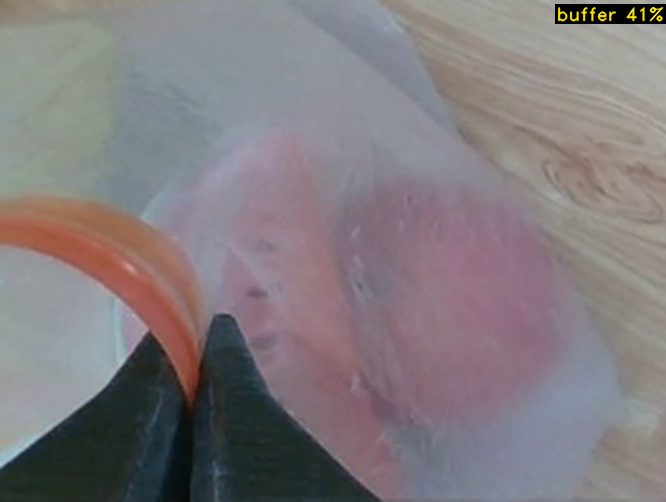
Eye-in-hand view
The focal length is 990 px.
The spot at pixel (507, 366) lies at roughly 35.3 centimeters from the camera.
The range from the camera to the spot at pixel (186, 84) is 38.3 centimeters.
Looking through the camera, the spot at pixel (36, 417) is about 36.1 centimeters away.
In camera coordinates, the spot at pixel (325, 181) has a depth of 36.7 centimeters.
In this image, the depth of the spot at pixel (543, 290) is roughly 36.0 centimeters.
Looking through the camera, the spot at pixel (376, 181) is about 36.9 centimeters away.
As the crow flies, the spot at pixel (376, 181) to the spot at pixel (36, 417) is 15.4 centimeters.
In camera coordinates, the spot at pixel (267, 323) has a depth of 34.2 centimeters.
